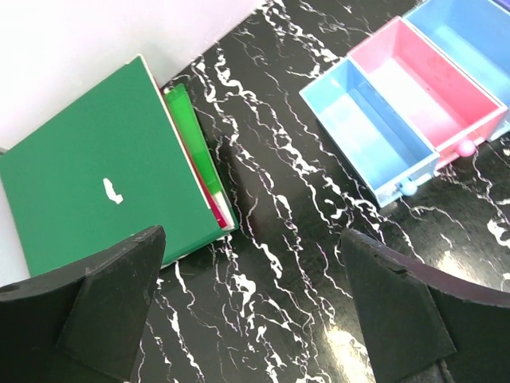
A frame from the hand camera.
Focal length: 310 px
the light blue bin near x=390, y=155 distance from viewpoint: 15.8in
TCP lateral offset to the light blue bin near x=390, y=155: right: 6.9in
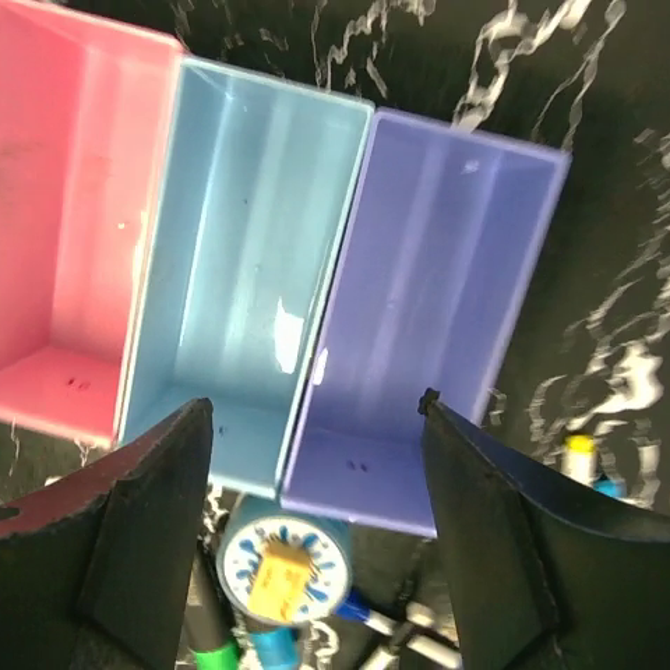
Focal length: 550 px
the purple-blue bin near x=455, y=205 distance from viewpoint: 10.8in
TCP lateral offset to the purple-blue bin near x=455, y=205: right: 2.8in
